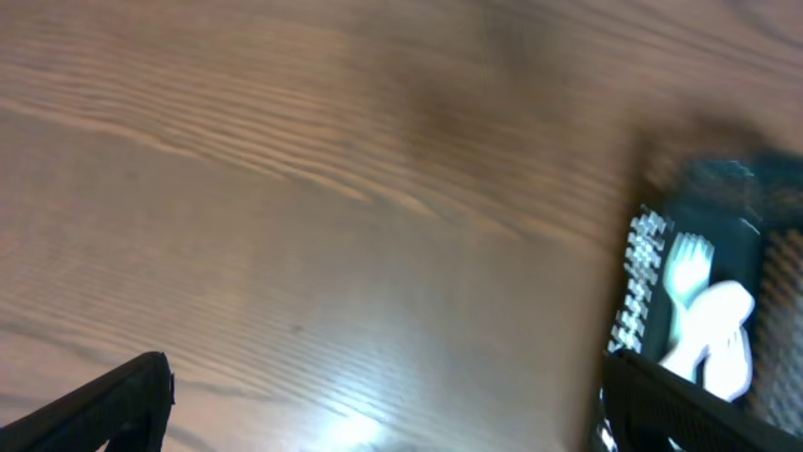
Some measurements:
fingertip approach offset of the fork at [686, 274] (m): 0.207
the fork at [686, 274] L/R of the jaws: right
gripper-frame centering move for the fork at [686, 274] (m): right 0.229; down 0.107
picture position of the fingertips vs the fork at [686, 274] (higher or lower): lower
